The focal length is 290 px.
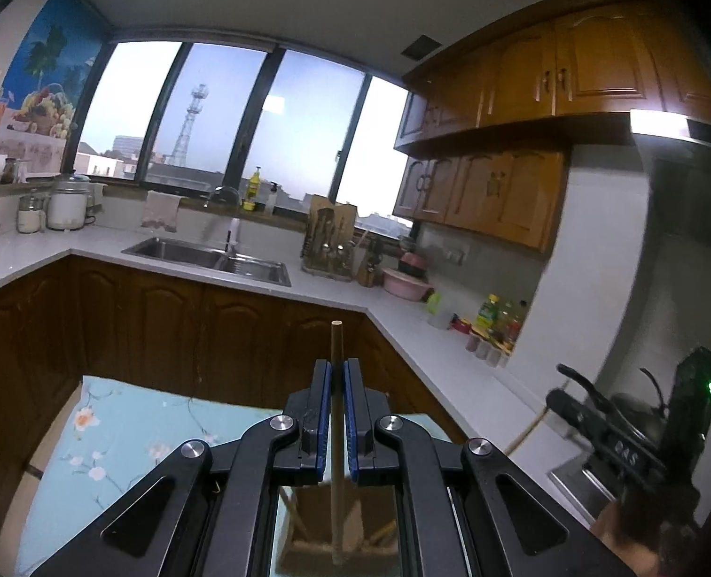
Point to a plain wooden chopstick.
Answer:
(336,342)

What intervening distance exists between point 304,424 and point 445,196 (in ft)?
4.695

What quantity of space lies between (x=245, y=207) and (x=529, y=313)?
148.8 cm

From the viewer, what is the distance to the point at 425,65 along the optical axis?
1362mm

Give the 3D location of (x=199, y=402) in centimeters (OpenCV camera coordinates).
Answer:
(-30.2, 22.3, 47.5)

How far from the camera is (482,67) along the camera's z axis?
957 millimetres

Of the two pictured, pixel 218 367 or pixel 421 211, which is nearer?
pixel 218 367

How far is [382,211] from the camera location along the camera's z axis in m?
1.961

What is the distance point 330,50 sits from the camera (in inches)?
58.07

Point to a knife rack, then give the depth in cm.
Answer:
[332,238], 153.8 cm

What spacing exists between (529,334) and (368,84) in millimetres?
1845

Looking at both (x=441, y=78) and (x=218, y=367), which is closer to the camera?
(x=218, y=367)

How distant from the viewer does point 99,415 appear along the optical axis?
0.315 m

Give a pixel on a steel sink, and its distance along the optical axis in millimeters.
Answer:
(207,255), 1363 millimeters

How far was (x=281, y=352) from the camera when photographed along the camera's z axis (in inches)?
49.22

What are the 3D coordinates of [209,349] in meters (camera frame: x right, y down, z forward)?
(-0.637, 0.266, 1.142)

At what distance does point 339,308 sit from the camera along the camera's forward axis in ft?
4.172

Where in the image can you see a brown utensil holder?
[315, 546]

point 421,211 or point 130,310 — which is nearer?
point 130,310

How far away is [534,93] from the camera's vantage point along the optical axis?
27.23 inches

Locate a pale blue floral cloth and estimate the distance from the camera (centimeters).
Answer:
(112, 431), 30.5 centimeters

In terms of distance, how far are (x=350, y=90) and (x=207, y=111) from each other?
38.28 inches

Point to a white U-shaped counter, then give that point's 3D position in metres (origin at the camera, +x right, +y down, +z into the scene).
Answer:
(329,297), at (-0.115, 0.041, 1.271)
